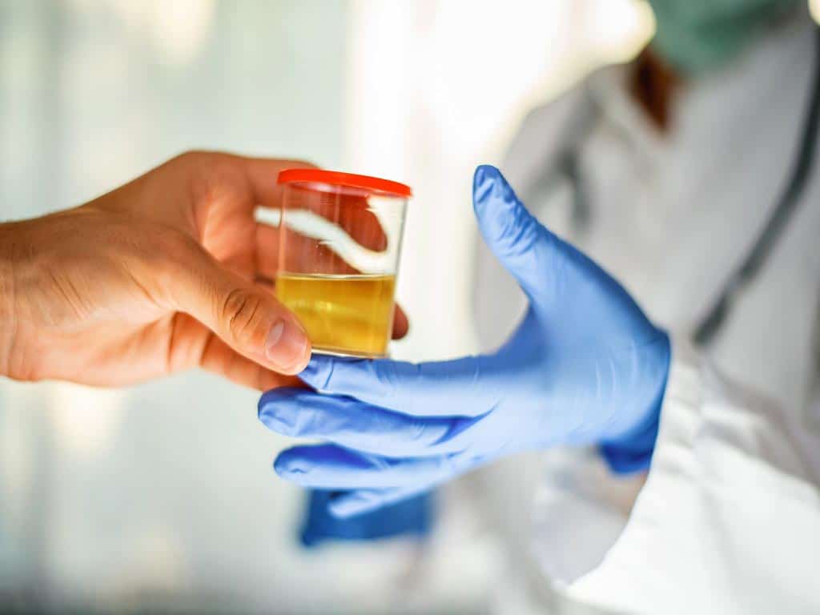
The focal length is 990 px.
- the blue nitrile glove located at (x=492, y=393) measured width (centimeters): 12
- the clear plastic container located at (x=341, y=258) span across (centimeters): 5
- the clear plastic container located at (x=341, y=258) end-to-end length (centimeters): 7
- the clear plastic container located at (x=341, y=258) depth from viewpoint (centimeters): 38
